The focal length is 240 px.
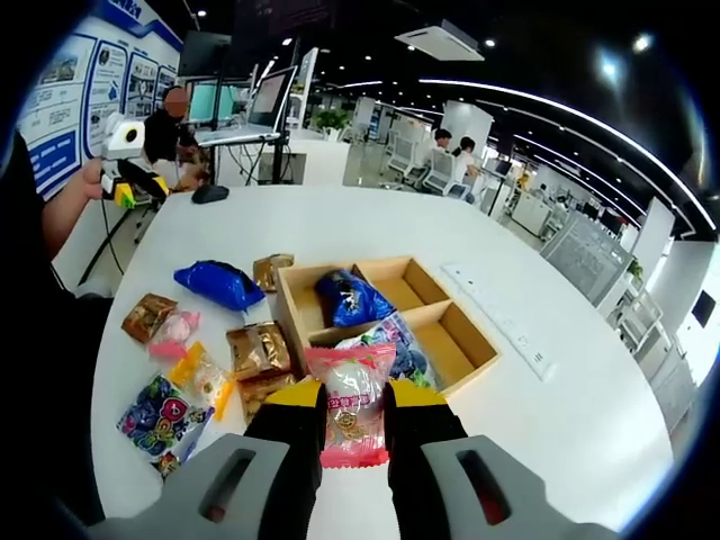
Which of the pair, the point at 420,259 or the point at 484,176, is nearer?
the point at 420,259

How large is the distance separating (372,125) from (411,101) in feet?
4.066

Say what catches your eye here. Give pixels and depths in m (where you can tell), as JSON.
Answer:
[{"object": "blue Oreo packet", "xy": [347, 298], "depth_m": 0.222}, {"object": "white strip", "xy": [501, 321], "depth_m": 0.345}, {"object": "colourful QQ candy packet", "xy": [396, 343]}, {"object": "pink packet", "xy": [171, 332], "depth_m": 0.186}, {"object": "wooden divided box", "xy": [448, 338], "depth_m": 0.287}, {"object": "pink-edged clear candy packet", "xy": [351, 422]}]

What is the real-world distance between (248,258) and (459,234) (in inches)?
21.29

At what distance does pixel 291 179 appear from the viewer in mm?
2088

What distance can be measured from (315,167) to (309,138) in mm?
267

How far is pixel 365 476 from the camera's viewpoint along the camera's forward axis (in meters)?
0.144

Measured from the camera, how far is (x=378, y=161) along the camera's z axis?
4268 millimetres

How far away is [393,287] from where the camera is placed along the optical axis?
34.9 cm

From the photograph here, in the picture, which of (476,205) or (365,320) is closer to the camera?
(365,320)

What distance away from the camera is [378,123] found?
502.9cm

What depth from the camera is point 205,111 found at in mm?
995

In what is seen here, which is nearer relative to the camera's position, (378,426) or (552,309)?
(378,426)

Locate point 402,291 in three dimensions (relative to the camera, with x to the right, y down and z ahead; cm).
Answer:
(6.8, 2.6, 34.5)

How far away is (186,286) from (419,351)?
0.276 metres

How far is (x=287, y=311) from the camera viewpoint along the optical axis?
0.768 feet

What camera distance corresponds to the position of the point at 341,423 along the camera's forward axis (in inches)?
3.60

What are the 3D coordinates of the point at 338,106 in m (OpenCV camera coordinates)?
(-0.449, -4.286, 4.918)
